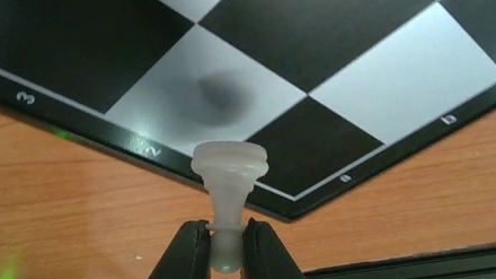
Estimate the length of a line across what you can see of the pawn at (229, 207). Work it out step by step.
Real size ~ 2.6 cm
Edge pixels: (229, 141), (229, 271)
Apparent size = 271 - 141 = 130 px
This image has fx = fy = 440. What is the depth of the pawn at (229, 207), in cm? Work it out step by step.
Distance from the camera = focal length * real size / apparent size = 440 * 2.6 / 130 = 8.8 cm
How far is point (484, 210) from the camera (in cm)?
18.6
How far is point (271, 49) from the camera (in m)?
0.086
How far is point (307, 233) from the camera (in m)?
0.186
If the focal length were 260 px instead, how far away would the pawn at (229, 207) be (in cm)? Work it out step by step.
Distance from the camera = focal length * real size / apparent size = 260 * 2.6 / 130 = 5.2 cm
